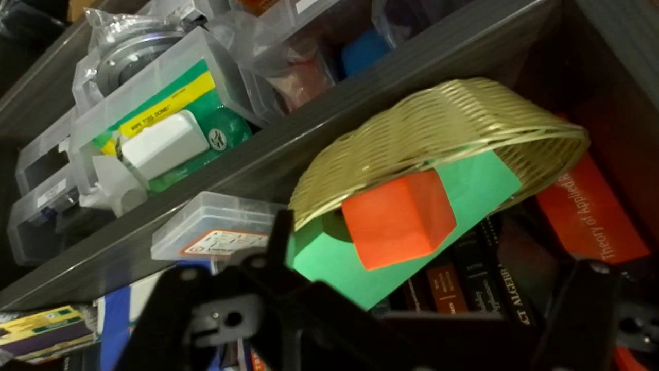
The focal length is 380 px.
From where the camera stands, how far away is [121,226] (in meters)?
0.365

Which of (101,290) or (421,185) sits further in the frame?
(101,290)

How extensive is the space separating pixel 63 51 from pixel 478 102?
0.652 meters

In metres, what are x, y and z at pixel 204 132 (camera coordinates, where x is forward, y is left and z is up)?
(0.501, 0.167, 0.071)

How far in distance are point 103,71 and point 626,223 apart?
2.034 ft

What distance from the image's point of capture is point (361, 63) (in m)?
0.477

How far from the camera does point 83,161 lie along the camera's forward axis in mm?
536

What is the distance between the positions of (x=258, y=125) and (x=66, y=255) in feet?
0.839

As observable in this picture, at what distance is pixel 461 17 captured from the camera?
231 mm

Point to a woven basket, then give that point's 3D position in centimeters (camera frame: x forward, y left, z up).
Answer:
(427, 131), at (22.3, -5.8, 3.2)

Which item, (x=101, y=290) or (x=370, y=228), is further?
(x=101, y=290)

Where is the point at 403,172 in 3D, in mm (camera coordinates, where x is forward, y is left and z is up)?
(212, -41, 7)

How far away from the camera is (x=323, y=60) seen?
1.464 ft

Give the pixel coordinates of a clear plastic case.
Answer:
(216, 227)

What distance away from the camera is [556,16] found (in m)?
0.222

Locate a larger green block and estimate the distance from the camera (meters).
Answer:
[340, 268], 0.276 meters

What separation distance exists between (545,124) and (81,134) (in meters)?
0.579

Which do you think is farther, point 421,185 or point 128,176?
point 128,176

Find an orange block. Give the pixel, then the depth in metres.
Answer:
(396, 219), 0.176 metres

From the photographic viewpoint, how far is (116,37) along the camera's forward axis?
1.636 ft

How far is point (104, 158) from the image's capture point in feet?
1.668
